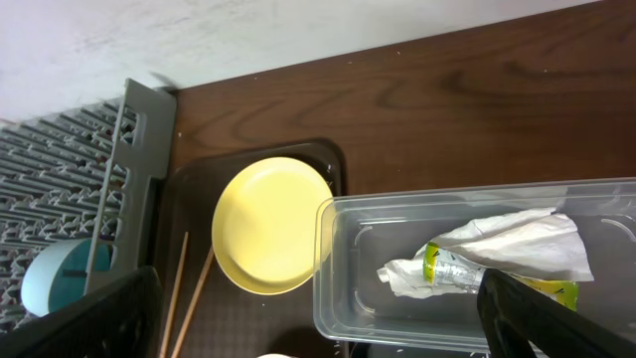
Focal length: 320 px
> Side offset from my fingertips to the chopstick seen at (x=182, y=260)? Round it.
20cm left.
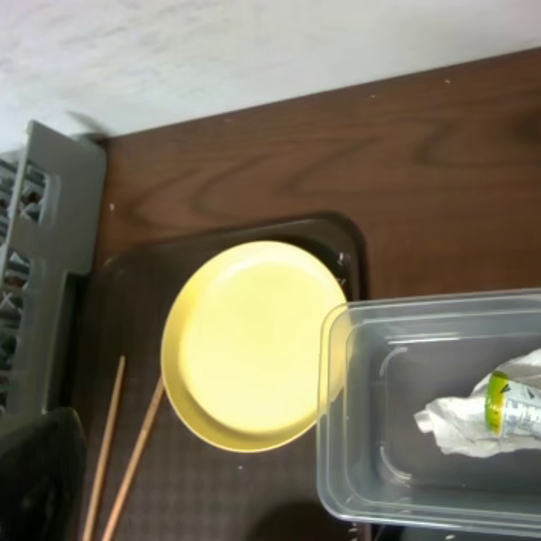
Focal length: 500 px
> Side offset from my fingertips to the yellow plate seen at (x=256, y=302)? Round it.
6cm left.
